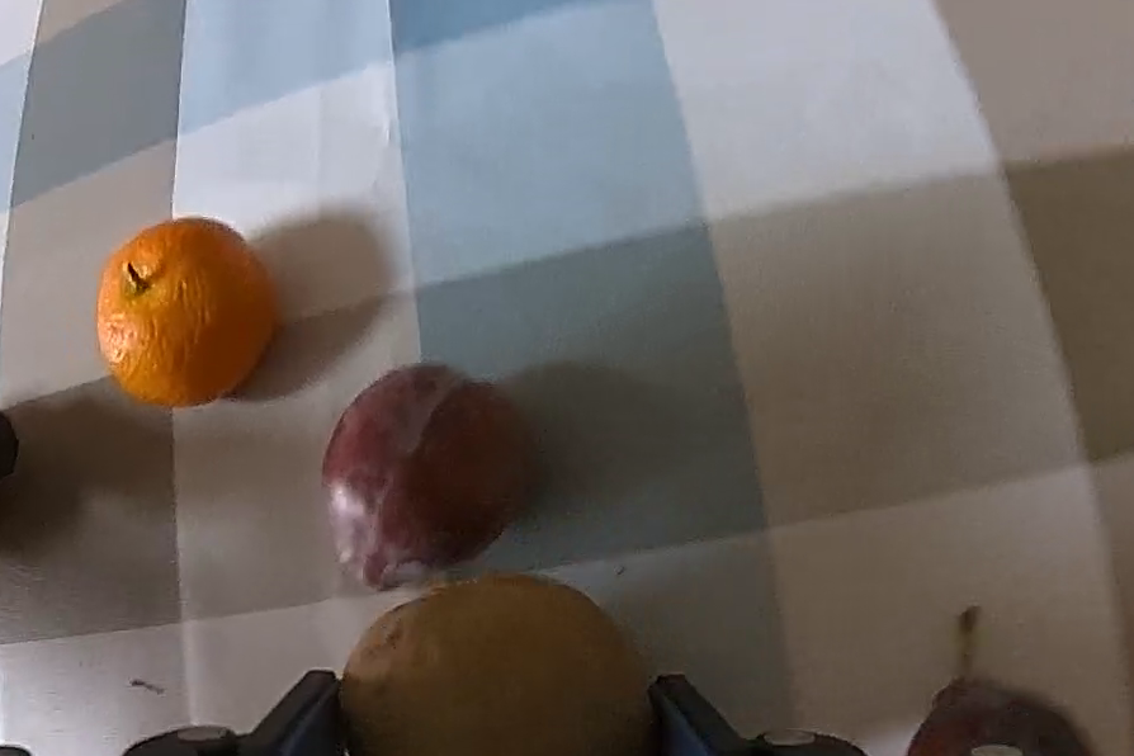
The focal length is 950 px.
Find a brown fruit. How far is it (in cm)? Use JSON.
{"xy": [499, 737], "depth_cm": 12.0}
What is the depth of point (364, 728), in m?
0.125
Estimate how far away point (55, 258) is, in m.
0.237
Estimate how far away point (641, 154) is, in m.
0.192
